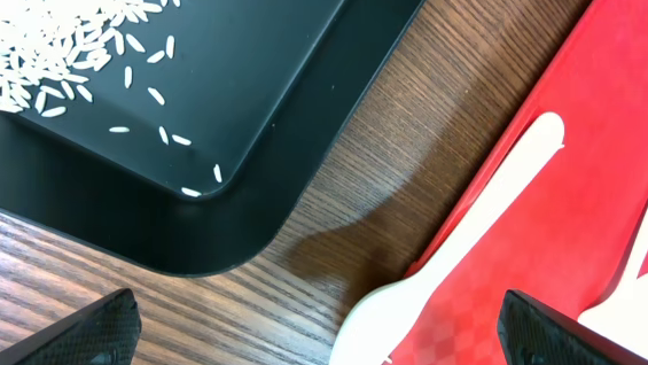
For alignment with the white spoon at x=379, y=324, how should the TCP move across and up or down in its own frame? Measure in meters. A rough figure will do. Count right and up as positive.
(0.03, -0.06)
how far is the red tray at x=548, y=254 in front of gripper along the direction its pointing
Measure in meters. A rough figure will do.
0.10
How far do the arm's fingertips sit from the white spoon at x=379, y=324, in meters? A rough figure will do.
0.08
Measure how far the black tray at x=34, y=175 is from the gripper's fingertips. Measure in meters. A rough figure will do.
0.08
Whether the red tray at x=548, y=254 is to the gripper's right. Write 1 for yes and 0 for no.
1
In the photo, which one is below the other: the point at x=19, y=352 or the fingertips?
the point at x=19, y=352
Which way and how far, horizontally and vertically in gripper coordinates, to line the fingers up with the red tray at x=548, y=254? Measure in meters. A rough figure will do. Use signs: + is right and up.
(0.13, -0.06)
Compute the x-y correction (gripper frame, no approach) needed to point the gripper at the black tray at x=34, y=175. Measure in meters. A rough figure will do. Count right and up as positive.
(-0.08, 0.03)
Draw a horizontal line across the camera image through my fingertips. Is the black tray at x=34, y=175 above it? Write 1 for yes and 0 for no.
1
